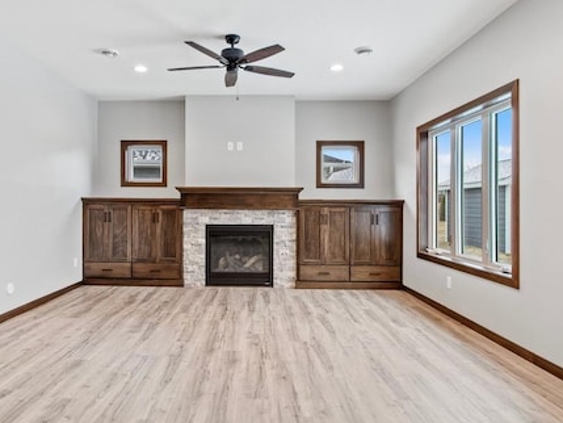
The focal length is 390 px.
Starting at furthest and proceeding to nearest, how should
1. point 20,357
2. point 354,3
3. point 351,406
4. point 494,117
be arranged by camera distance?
point 494,117
point 354,3
point 20,357
point 351,406

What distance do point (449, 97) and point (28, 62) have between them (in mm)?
4439

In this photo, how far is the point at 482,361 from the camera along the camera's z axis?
2.99 metres

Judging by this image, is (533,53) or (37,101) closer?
(533,53)

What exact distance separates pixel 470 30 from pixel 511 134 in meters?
1.03

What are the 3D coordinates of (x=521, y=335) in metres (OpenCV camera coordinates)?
(1.76, 0.93, 3.13)

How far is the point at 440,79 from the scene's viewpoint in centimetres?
447

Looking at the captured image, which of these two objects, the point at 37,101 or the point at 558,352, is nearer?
the point at 558,352

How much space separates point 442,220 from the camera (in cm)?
485

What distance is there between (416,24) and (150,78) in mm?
3040

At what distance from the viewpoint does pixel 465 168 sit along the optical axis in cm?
430

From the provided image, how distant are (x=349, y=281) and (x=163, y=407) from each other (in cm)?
381

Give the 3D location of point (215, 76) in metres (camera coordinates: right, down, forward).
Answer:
(-0.82, -1.64, 4.69)

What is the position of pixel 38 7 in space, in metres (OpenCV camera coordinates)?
(-1.93, -1.62, 2.89)

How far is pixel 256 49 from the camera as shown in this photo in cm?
393

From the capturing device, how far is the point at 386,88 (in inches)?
216

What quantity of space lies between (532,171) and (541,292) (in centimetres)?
86

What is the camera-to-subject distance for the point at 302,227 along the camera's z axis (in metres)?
5.53

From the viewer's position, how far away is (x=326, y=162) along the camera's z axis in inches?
240

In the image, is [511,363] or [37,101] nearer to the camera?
[511,363]

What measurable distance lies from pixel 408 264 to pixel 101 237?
13.9 ft

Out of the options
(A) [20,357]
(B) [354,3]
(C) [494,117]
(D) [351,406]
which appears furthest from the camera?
(C) [494,117]

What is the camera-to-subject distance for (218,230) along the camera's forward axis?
549 cm
